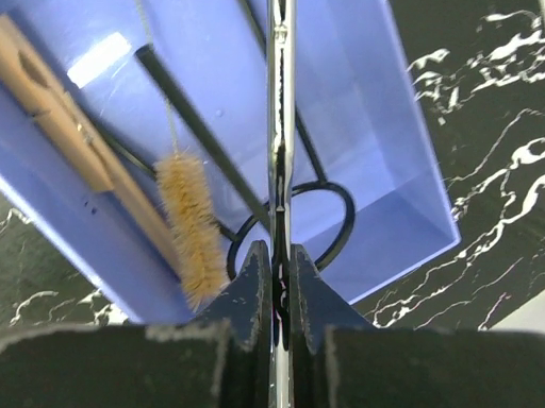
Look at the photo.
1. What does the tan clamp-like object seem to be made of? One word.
Wood
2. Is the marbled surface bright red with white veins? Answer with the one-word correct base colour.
Black
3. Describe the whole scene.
A blue open box sits on a dark surface with white marble-like veins. Inside are a tan bristle brush with a twisted wire stem, a wooden clamp-like object, and a dark rod-like tool with a ring. The gripper's dark fingers are at the bottom, with a shiny metallic rod running up the middle of the view.
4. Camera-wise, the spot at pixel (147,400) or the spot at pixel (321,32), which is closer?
spot at pixel (147,400)
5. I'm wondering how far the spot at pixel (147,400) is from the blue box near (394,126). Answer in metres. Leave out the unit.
0.21
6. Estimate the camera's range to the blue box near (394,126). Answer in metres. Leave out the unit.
0.22
